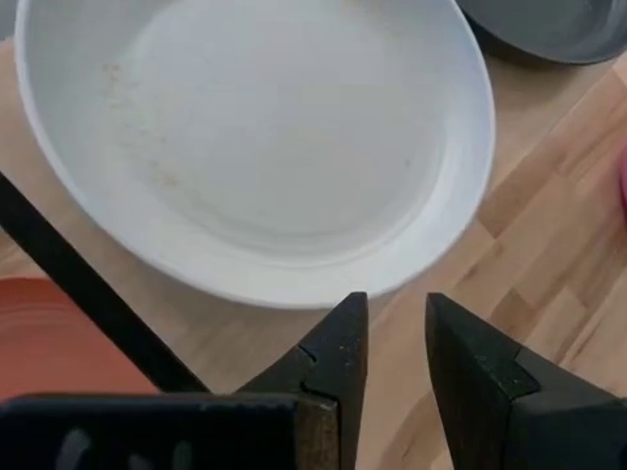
After the wrist spins the camera 360 degrees about its viewing axis, where does the dark grey plate at (x=567, y=31) appear, left or right?
right
Pushing the orange plate at (x=25, y=346) rightward: does that bring it nearer the image centre?
yes
